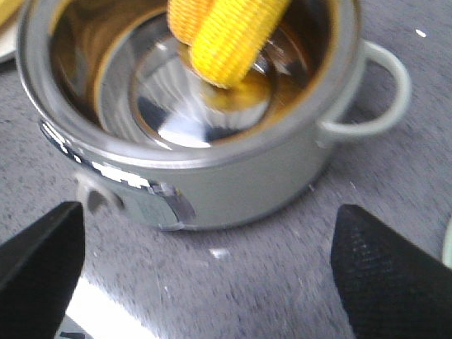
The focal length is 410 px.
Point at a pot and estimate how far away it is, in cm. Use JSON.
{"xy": [184, 153], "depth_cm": 23.4}
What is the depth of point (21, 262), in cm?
8.3
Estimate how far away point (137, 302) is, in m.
0.326
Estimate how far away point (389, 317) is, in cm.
9.1
